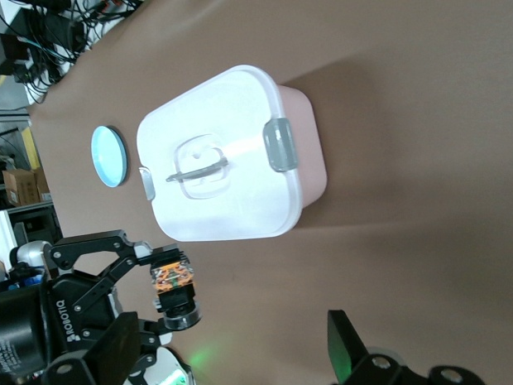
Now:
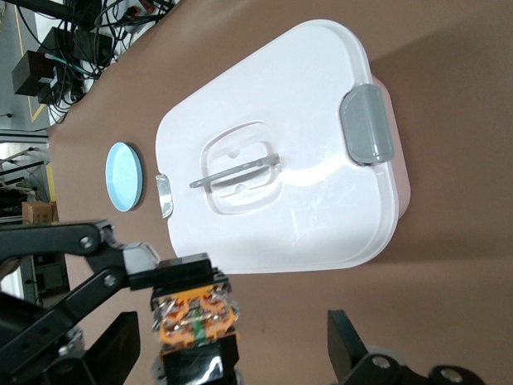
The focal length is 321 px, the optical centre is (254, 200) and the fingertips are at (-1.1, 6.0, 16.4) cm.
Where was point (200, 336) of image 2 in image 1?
[175, 285]
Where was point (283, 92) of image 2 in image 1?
[227, 115]
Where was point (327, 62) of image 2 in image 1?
[253, 99]
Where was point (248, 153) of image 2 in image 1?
[207, 156]
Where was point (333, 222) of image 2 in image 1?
[263, 207]
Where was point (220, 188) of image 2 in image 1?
[189, 180]
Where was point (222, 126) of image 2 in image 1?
[187, 134]
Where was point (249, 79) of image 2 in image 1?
[203, 101]
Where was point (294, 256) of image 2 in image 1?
[242, 229]
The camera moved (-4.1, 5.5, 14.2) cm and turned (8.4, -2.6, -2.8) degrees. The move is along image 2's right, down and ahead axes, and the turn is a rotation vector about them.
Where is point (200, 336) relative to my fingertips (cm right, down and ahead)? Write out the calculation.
Match in image 1: (175, 285)
Lens distortion: small
Corrected for the turn = (175, 285) rotated by (-8.4, 2.6, 2.8) degrees = (181, 333)
Parallax in x = 181 - 200 = -19 px
Pixels from centre = 181 - 254 = -73 px
Depth = (focal length * move right - pixels from centre * move ahead) / parallax = (321 * (-4.1) - (-73) * 14.2) / (-19) = (-1316.1 - (-1036.6)) / (-19) = -279.5 / (-19) = 14.7 cm
Right of the camera = (x - centre x) * depth / focal length = (200 - 254) * 14.7 / 321 = -2.5 cm
Down from the camera = (y - centre y) * depth / focal length = (336 - 200) * 14.7 / 321 = 6.2 cm
From the fingertips = (right, down, depth) - fingertips = (-2.5, 6.2, 14.7) - (-1.1, 6.0, 16.4) = (-1.4, 0.2, -1.7) cm
If I closed now, would that point be between the fingertips? yes
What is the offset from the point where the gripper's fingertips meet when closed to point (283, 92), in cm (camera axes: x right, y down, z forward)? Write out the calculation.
Match in image 1: (227, 115)
Lens distortion: small
Corrected for the turn = (227, 115) rotated by (-8.4, 2.6, 2.8) degrees = (245, 163)
Parallax in y = 163 - 92 = 71 px
Pixels from centre = 163 - 200 = -37 px
Depth = (focal length * move down - pixels from centre * move ahead) / parallax = (321 * 5.5 - (-37) * 14.2) / 71 = (1765.5 - (-525.4)) / 71 = 2290.9 / 71 = 32.3 cm
Right of the camera = (x - centre x) * depth / focal length = (283 - 254) * 32.3 / 321 = 2.9 cm
Down from the camera = (y - centre y) * depth / focal length = (92 - 200) * 32.3 / 321 = -10.9 cm
From the fingertips = (right, down, depth) - fingertips = (2.9, -10.9, 32.3) - (-1.1, 6.0, 16.4) = (4.0, -16.9, 15.9) cm
If I closed now, would that point be between the fingertips? no
